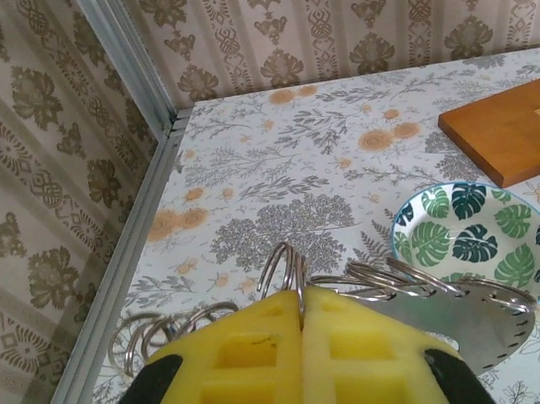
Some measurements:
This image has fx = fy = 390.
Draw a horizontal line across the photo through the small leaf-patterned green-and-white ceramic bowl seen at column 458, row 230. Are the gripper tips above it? No.
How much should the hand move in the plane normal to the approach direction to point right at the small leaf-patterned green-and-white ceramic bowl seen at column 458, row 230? Go 0.147 m to the right and 0.135 m down.
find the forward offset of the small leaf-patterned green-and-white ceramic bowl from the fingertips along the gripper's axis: 0.224 m or so.
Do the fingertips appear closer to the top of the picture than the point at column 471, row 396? Yes.
